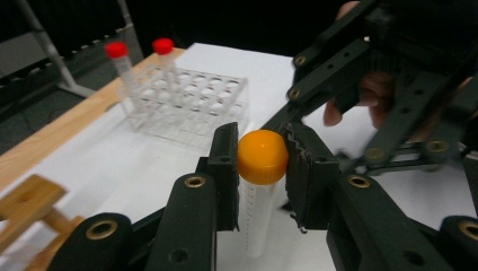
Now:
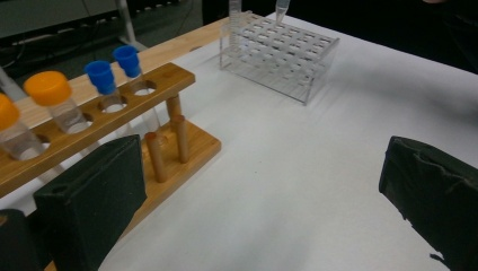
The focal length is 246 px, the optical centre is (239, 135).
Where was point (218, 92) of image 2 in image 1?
[132, 162]
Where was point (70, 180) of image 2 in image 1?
on the gripper
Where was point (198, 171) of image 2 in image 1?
out of view
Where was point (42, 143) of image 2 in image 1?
out of view
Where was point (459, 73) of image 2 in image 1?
hidden
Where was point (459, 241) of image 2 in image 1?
on the gripper
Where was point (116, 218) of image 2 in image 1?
on the gripper
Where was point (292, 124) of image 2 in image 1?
hidden
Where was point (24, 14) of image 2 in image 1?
out of view
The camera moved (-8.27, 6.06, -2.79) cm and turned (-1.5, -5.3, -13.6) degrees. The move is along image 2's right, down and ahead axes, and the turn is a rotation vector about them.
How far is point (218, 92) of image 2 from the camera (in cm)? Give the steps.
Same point in image 1: (132, 162)
Lens distortion: small
With the camera's turn undone = (132, 162) rotated by (1.5, 5.3, 13.6) degrees = (156, 132)
Parallax in x = 156 - 218 = -62 px
Pixels from centre = 156 - 239 = -83 px
Depth = (focal length * move right - pixels from centre * move ahead) / parallax = (246 * (-8.27) - (-83) * (-2.79)) / (-62) = (-2034.42 - 231.57) / (-62) = -2265.99 / (-62) = 36.5 cm
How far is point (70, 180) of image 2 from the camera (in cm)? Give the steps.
Same point in image 1: it moves with the camera, so can't triangulate
Depth ~ 5.8 cm
